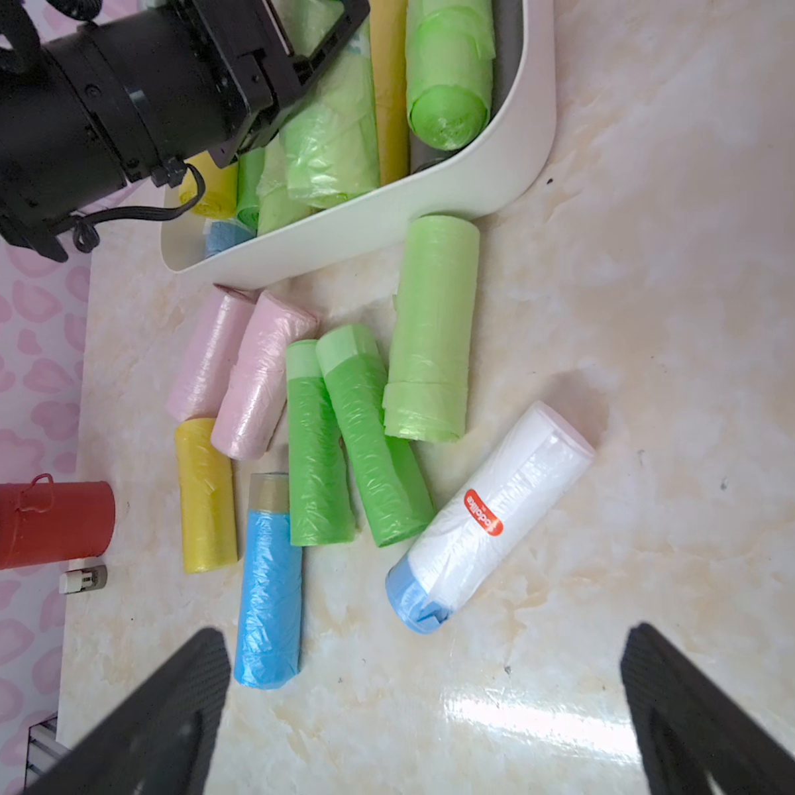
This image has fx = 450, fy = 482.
Prompt: If the yellow roll near (x=203, y=465) were dragged vertically to the bottom of the photo, would the bottom-right quarter contain it?
Response: no

Prompt: If I flick the yellow roll near (x=203, y=465) sideways toward whichever left-or-right border of the image is closest, does it go right or left?
Response: left

